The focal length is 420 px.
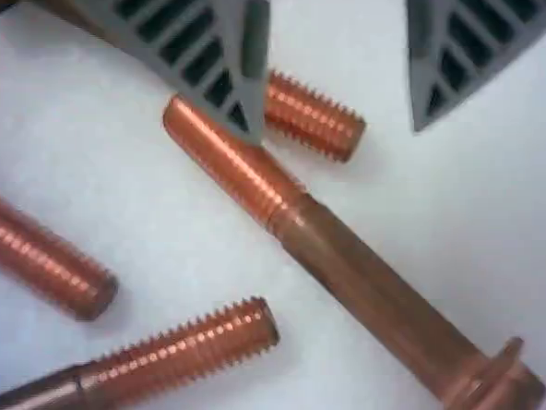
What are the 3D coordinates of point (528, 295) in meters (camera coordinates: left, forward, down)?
(-0.101, 0.170, 0.036)

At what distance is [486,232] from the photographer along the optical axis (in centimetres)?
16.3

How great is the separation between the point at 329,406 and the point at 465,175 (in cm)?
11.1

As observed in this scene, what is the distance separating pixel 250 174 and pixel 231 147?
0.011 meters

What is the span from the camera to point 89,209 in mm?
157

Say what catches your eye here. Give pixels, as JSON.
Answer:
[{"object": "long bolt", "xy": [340, 258]}]

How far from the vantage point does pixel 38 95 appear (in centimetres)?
14.5

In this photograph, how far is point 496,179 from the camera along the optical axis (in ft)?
0.514

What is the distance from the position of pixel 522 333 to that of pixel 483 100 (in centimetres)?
9.7

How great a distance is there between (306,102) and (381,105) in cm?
3.2

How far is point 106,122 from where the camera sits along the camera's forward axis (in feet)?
0.487

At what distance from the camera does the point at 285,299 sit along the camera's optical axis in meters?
0.171

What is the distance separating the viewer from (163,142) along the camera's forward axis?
15.1cm

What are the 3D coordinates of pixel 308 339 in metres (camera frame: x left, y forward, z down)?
(-0.015, 0.177, 0.056)

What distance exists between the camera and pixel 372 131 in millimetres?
152
